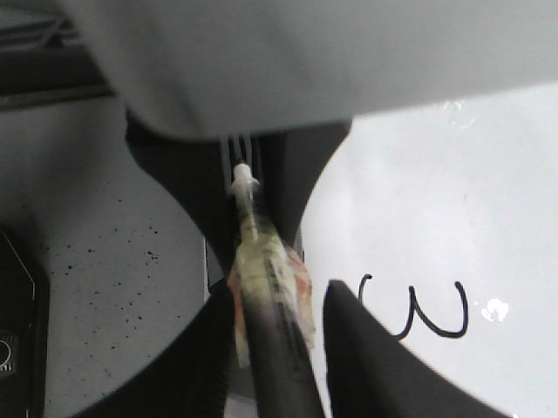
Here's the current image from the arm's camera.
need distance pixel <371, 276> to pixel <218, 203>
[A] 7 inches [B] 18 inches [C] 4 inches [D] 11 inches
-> [A] 7 inches
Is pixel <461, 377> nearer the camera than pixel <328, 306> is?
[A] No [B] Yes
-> [A] No
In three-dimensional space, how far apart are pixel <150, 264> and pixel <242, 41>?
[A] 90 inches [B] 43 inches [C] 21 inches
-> [B] 43 inches
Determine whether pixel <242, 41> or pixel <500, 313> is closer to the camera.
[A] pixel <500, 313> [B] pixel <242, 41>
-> [B] pixel <242, 41>
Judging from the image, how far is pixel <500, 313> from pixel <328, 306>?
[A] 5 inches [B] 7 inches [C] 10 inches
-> [B] 7 inches
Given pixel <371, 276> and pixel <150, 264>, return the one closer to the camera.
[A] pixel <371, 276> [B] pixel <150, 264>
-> [A] pixel <371, 276>
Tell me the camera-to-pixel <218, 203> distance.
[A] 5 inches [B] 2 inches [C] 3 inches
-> [A] 5 inches
